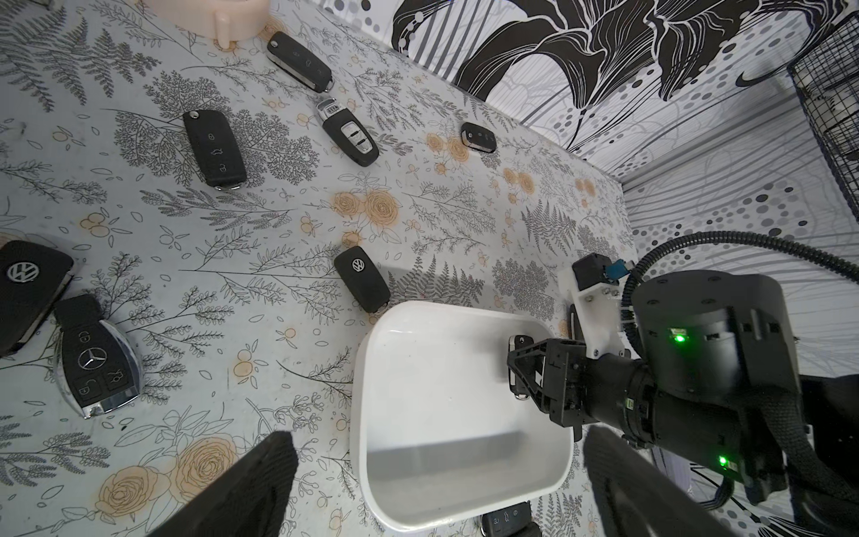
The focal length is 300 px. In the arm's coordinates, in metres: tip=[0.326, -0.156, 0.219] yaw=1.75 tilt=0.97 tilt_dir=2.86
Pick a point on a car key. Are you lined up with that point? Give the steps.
Car key: at (219, 161)
Going straight down, the gripper lands at: (302, 410)
Gap right in the picture ≈ -0.099 m
Gap up in the picture ≈ 0.190 m
Picture right, in the arm's axes = (cos(yaw), sin(yaw)) = (cos(1.75), sin(1.75)) = (-0.178, 0.984)
Picture up, in the arm's axes = (-sin(yaw), cos(yaw)) = (-0.984, -0.178)
Move = gap right × picture right + gap up × picture up = -0.099 × (-0.178, 0.984) + 0.190 × (-0.984, -0.178) = (-0.169, -0.131) m
Goal = tip + move = (0.326, -0.156) + (-0.169, -0.131) = (0.157, -0.287) m
Distance to move = √((-0.169)² + (-0.131)²) = 0.214 m
Lined up (within 0.02 m)? 0.214 ≥ 0.02, so no
